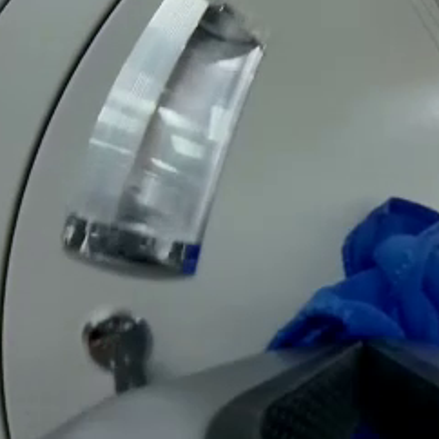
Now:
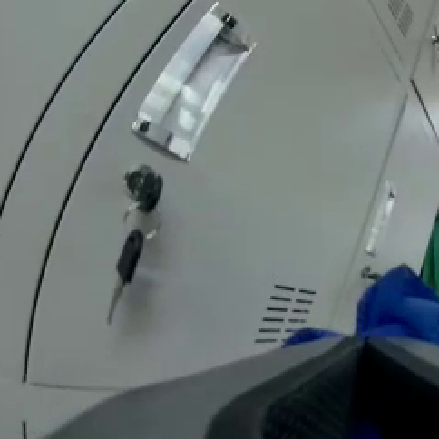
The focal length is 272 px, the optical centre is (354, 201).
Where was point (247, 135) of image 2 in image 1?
[288, 190]
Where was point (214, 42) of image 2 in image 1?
[195, 40]
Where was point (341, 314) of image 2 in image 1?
hidden
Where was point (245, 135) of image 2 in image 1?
[285, 191]
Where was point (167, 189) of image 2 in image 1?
[170, 332]
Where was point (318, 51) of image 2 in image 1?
[361, 38]
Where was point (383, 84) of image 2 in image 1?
[437, 74]
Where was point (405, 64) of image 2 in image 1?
out of view
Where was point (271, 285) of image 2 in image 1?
hidden
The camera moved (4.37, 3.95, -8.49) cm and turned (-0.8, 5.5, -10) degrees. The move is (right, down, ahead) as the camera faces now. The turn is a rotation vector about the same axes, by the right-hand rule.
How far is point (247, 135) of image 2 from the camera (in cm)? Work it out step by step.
Same point in image 1: (288, 190)
Lens distortion: too large to triangulate
Depth ~ 20.2 cm
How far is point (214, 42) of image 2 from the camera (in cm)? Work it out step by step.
Same point in image 1: (195, 40)
Lens distortion: too large to triangulate
Depth ~ 16.4 cm
